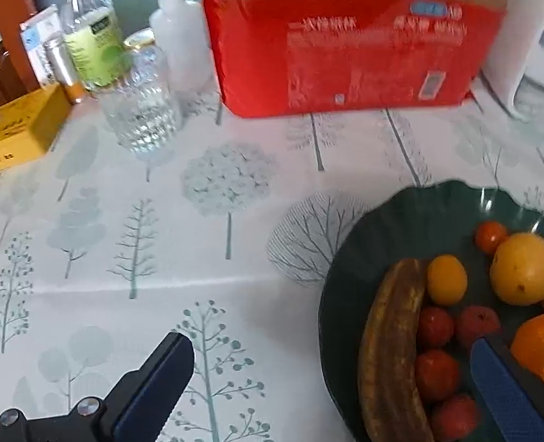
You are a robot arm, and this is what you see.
> Assess if the tabletop seen at <115, 255> is at a larger distance from the camera than the spot at <454, 372>.
yep
> Assess if the spot at <429, 412> is at a larger distance from the camera than the spot at <280, 282>.
nope
> Assess if the spot at <130, 421> is at a larger distance from the camera than the spot at <479, 88>.
nope
> Report the depth value at the spot at <314, 425>.
7.2 in
> How far is the tabletop seen at <115, 255> to the spot at <429, 412>?
10.5 in
